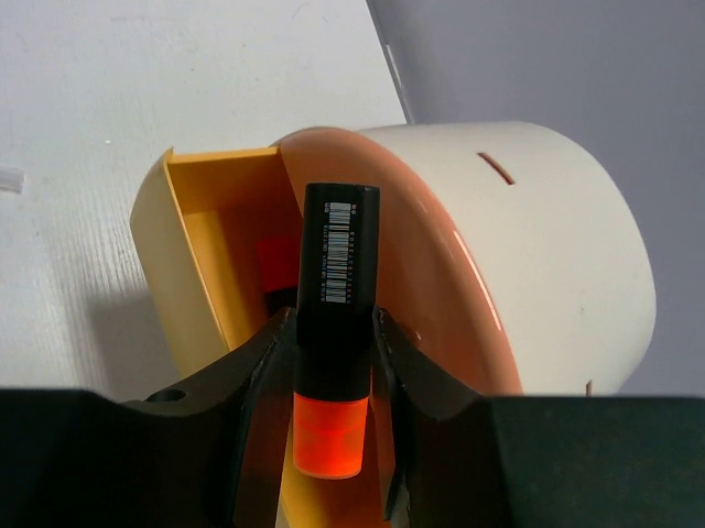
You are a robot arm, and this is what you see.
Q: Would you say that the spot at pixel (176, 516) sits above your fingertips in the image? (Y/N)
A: N
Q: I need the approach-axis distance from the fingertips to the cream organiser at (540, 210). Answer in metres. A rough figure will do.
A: 0.06 metres
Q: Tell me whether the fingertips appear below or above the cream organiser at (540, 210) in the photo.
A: below
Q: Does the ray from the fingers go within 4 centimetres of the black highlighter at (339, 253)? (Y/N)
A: Y
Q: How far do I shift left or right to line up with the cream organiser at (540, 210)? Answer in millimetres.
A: 91 millimetres right
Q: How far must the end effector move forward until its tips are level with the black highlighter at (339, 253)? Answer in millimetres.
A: 8 millimetres
